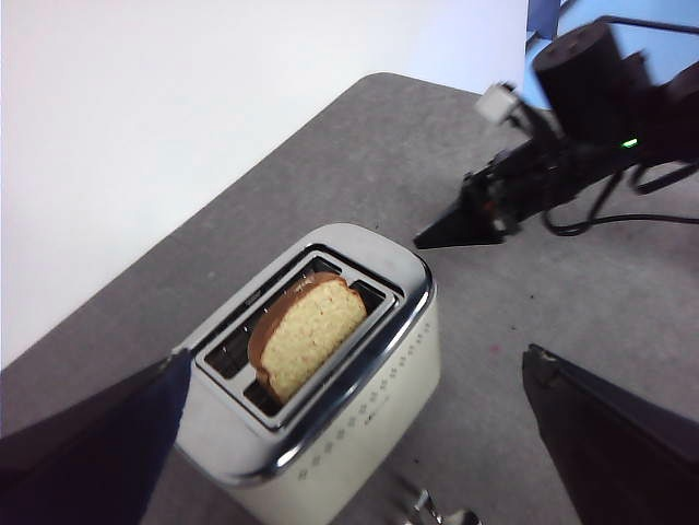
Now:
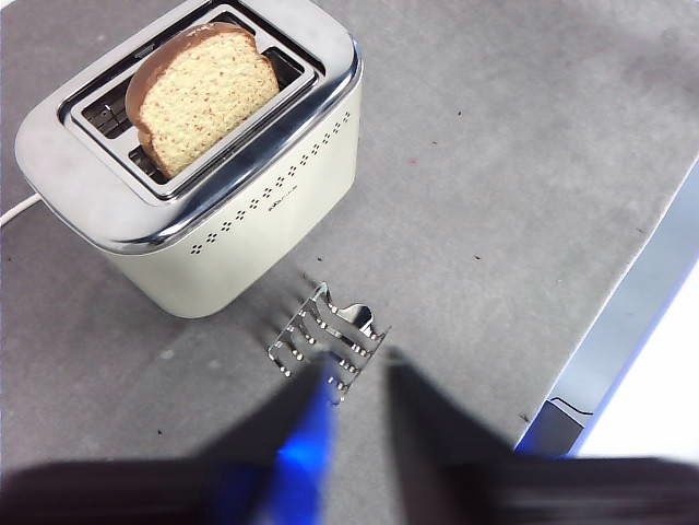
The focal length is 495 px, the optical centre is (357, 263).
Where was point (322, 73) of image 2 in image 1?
[401, 295]
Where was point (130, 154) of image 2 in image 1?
[245, 392]
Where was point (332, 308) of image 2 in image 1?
[437, 517]
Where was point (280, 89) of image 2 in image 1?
[367, 312]
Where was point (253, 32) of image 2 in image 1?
[341, 270]
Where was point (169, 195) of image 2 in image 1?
[279, 425]
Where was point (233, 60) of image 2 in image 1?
[330, 300]
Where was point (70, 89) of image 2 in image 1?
[195, 338]
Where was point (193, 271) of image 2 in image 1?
[300, 497]
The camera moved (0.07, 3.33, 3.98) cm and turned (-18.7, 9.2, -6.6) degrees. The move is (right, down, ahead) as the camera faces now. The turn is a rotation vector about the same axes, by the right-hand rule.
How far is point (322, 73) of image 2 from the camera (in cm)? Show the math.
In image 1: (401, 295)
Lens distortion: small
Without the rotation = (401, 295) rotated by (18.7, -9.2, 6.6) degrees = (326, 131)
Shift in y = 131 − 73 = 58 px
Pixels from centre = 131 − 263 = -132 px
Depth = (focal length × move down − pixels from centre × move ahead) / shift = (495 × 3.33 − (-132) × 3.98) / 58 = (1648.35 − (-525.36)) / 58 = 2173.71 / 58 = 37.5 cm
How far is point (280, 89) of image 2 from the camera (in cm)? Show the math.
In image 1: (367, 312)
Lens distortion: small
Without the rotation = (367, 312) rotated by (18.7, -9.2, 6.6) degrees = (290, 144)
Shift in y = 144 − 89 = 55 px
Pixels from centre = 144 − 263 = -119 px
Depth = (focal length × move down − pixels from centre × move ahead) / shift = (495 × 3.33 − (-119) × 3.98) / 55 = (1648.35 − (-473.62)) / 55 = 2121.97 / 55 = 38.6 cm
